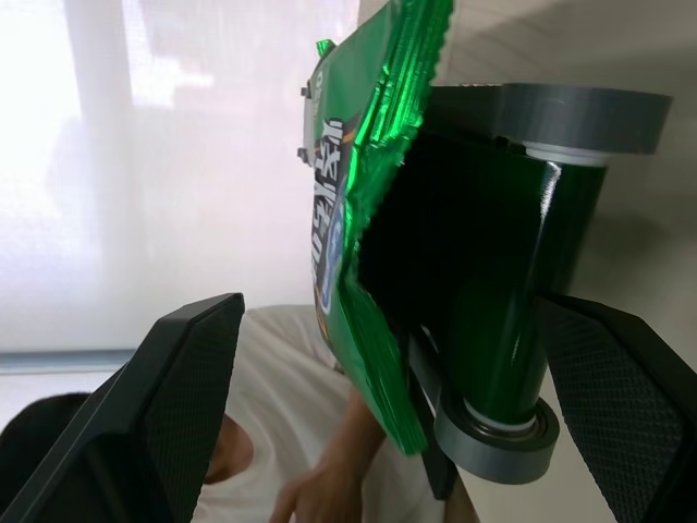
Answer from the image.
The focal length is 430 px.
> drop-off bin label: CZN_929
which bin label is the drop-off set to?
The drop-off bin label is CZN_929.
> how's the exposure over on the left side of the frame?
The upper left is very bright and washed out.
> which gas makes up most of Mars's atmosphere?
Carbon dioxide
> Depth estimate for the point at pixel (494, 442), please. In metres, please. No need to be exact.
0.12 m
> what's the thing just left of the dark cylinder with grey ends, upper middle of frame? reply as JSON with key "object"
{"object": "shiny green foil packet"}
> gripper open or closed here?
Open, jaws apart
